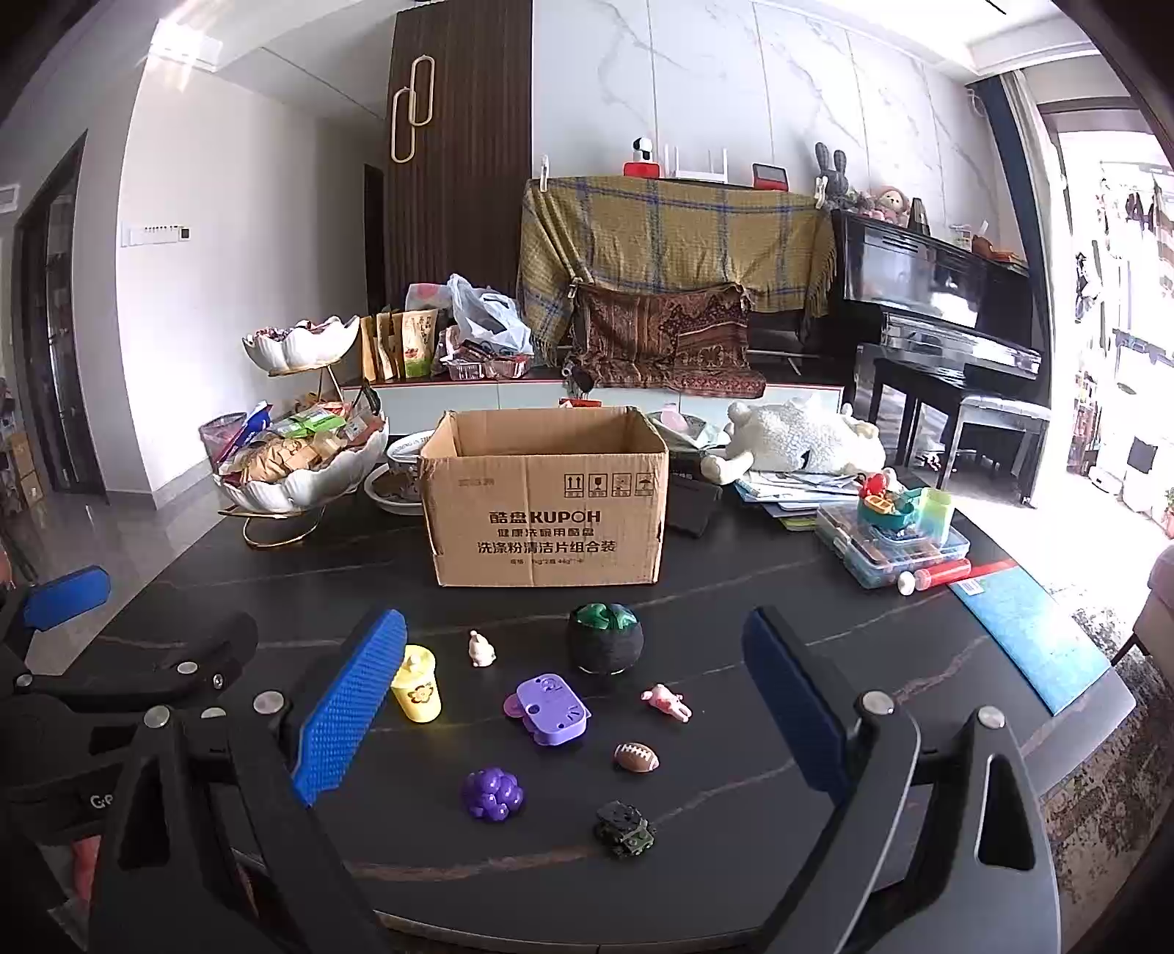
(1) Which would more easily pass through a narrow gap, the purple toy seen at column 552, row 713 or the cardboard box seen at column 544, row 494?
A) the cardboard box B) the purple toy
Solution: B
(2) Of the statements the plush toy seen at column 789, row 435 is nearer or the brown football is nearer, regarding closeness to the lens, which one is an error?
A) the plush toy is nearer B) the brown football is nearer
Solution: A
(3) Reading the scene left to right like a line of text, which comes first, the purple toy seen at column 552, row 713 or the plush toy seen at column 789, row 435?
A) the purple toy B) the plush toy
Solution: A
(4) The arm must reach the purple toy seen at column 552, row 713, starting from the plush toy seen at column 789, row 435; which direction across the image is that, left or right?
A) right B) left
Solution: B
(5) If a detector's box slid from the brown football onto the yellow cup by mistake, did it slide right or left?
A) right B) left
Solution: B
